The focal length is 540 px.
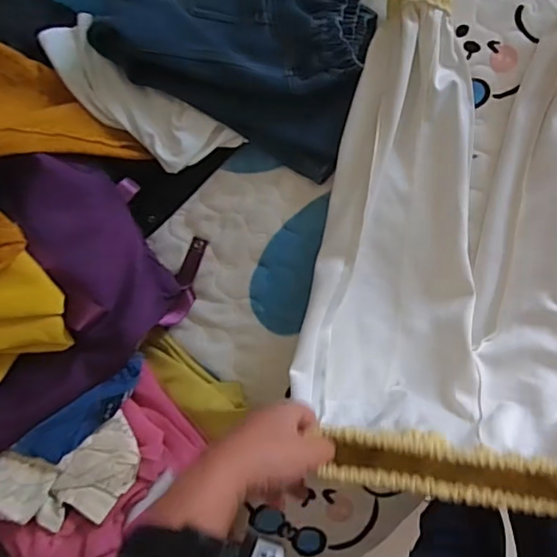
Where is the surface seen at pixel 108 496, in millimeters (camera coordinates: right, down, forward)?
(-205, 275, 759)

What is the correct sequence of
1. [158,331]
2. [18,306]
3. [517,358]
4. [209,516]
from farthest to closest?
[158,331] → [18,306] → [517,358] → [209,516]

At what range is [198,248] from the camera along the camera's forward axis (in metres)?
0.837

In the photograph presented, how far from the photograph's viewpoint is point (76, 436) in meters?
0.782

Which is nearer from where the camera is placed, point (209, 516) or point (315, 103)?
point (209, 516)

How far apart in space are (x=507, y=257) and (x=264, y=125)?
38.4 centimetres

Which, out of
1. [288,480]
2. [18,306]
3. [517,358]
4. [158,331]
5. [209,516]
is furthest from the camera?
[158,331]

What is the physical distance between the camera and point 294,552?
78.0 centimetres

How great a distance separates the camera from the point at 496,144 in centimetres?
67.8

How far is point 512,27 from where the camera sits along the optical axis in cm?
68.0

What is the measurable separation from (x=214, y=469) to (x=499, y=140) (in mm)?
539

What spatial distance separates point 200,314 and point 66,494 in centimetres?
27.8

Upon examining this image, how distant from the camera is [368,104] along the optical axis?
70.2cm

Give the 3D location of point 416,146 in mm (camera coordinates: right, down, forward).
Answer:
(190, -180, 707)

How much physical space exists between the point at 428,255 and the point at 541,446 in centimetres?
27.7

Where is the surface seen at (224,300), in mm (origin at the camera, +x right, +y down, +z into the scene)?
(-71, 30, 818)

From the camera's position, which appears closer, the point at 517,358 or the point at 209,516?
the point at 209,516

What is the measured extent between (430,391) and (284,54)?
483 millimetres

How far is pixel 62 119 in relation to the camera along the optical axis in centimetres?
74.4

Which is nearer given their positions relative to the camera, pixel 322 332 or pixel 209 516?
pixel 209 516

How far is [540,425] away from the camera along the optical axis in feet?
1.946

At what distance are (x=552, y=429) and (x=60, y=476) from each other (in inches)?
24.53

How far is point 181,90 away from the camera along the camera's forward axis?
75.1cm
